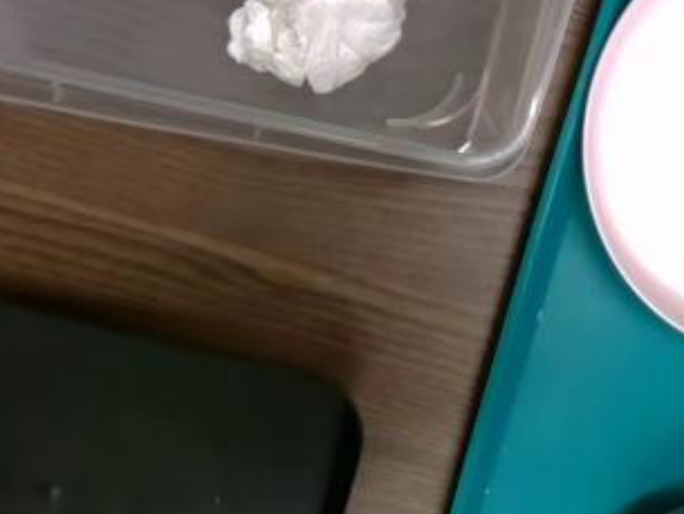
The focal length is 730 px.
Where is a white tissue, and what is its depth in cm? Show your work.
Pixel: (317, 25)
Edges: (232, 15), (404, 15)
Span in the image = 404 - 232 = 172 px
Physical span ≈ 7.1 cm
Distance = focal length · physical span / span in the image = 730 · 7.1 / 172 = 30.1 cm
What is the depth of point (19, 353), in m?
0.326
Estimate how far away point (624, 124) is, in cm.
31.8
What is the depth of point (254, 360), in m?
0.335
